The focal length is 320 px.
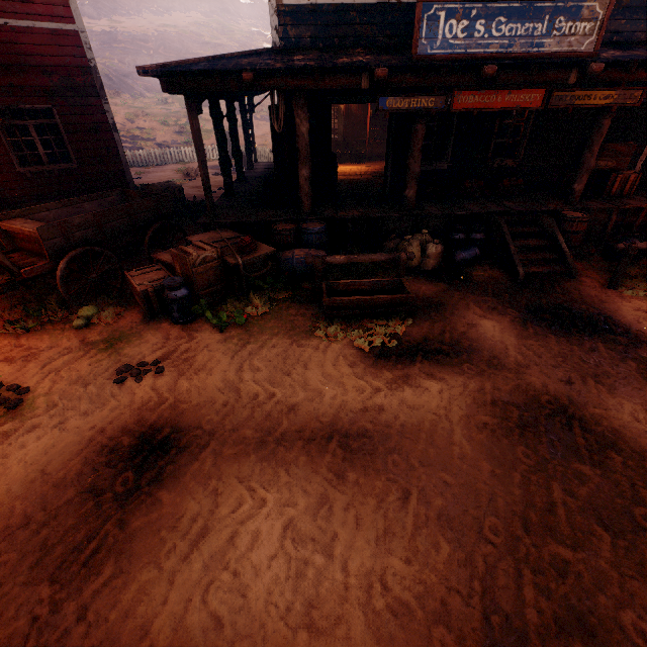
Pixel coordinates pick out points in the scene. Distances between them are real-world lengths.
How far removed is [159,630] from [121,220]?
21.4 ft

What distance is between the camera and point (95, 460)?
351cm

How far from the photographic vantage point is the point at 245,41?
43.3 meters

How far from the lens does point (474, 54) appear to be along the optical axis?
5.99m

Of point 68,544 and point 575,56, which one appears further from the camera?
point 575,56

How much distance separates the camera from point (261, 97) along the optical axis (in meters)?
35.8

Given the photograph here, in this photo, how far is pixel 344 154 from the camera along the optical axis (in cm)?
1463

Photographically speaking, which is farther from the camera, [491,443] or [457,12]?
[457,12]

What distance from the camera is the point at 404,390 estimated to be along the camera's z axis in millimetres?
4273

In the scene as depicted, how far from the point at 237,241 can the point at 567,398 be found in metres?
6.12

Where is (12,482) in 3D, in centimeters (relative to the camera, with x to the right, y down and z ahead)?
(-319, 164, 332)

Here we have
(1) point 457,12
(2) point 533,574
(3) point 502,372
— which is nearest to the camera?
(2) point 533,574

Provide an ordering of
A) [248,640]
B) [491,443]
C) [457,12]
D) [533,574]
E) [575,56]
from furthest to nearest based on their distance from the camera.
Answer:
[575,56]
[457,12]
[491,443]
[533,574]
[248,640]

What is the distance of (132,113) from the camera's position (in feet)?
91.4

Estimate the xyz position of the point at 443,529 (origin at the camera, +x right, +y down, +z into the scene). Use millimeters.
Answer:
(1065, 1830, 2877)

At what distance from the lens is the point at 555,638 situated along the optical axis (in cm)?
228

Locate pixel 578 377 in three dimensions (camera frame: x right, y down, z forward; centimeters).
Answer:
(349, 74, 442)

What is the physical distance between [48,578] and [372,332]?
14.8 ft

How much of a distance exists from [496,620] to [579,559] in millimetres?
931

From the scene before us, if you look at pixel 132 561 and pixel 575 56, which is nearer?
pixel 132 561

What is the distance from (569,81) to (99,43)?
50435 millimetres

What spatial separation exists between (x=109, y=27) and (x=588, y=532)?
5819cm

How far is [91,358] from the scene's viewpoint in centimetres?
496
